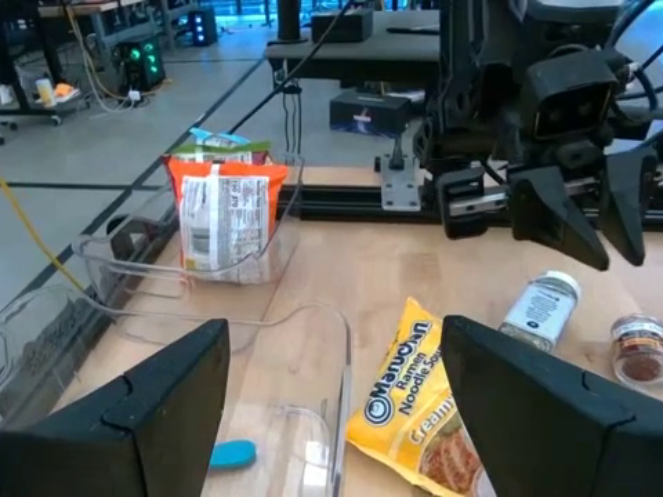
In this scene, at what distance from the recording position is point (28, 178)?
2.73m

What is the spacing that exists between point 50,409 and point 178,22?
6034 millimetres

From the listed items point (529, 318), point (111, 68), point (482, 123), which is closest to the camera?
point (529, 318)

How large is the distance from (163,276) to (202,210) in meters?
0.12

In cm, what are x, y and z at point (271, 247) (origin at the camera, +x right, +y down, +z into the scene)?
(-6.6, -0.1, 47.9)

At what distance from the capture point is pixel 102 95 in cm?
402.0

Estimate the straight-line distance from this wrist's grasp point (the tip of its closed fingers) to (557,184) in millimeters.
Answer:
259

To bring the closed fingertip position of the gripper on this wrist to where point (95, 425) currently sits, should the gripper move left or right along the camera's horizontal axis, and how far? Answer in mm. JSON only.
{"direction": "left", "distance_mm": 31}

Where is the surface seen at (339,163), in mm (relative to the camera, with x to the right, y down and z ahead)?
(40, -538, 2862)

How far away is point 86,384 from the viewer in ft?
1.25

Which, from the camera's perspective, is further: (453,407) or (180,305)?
(180,305)

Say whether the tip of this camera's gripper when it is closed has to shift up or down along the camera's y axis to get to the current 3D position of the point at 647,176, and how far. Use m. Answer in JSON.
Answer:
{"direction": "up", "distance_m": 0.068}

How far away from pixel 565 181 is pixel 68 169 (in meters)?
3.21

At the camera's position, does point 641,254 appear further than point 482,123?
No

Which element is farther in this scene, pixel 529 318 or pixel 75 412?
pixel 529 318

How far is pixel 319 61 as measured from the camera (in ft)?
2.99

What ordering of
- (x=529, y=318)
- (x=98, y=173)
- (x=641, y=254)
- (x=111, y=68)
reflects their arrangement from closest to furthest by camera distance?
(x=641, y=254) → (x=529, y=318) → (x=98, y=173) → (x=111, y=68)

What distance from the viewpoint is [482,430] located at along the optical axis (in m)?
0.09

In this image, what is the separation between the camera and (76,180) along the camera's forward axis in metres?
2.70

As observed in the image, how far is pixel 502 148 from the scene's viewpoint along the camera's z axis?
38.7 cm

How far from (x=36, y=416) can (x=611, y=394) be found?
41.1cm

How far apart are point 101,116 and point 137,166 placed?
4.299 ft

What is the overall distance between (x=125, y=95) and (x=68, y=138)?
3.229 ft

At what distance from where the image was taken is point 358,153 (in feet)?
9.81

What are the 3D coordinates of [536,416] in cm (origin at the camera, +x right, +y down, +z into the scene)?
(3.2, 2.7, 7.4)

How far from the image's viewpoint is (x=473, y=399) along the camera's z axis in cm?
9.3

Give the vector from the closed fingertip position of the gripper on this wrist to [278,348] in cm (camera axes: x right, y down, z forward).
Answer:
(-5.1, 7.5, 31.2)
